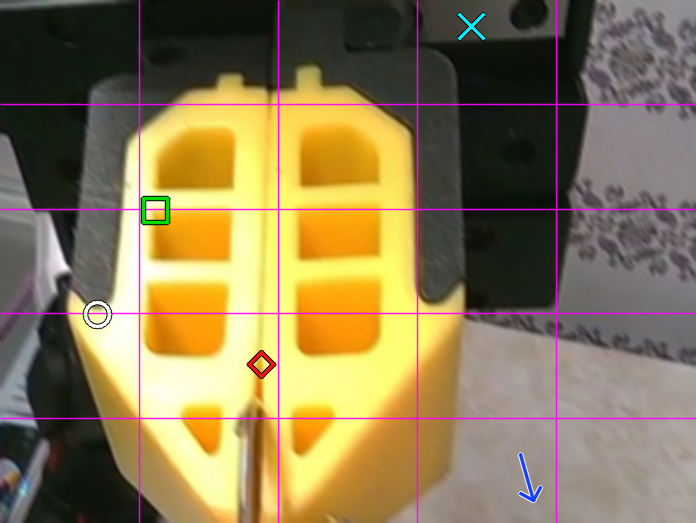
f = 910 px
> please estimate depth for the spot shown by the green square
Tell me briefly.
Estimated at 12.0 cm.
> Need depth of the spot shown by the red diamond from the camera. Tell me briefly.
It's roughly 10.9 cm from the lens.
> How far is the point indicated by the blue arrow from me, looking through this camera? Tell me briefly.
Depth: 57.7 cm.
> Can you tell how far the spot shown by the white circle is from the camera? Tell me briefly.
The camera is 11.3 cm from the spot shown by the white circle.
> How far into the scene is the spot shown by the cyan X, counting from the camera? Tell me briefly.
The camera is 15.3 cm from the spot shown by the cyan X.
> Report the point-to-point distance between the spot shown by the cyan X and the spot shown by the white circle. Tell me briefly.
That's roughly 7.9 cm.
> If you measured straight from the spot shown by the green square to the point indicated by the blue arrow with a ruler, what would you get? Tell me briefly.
approx 50.3 cm
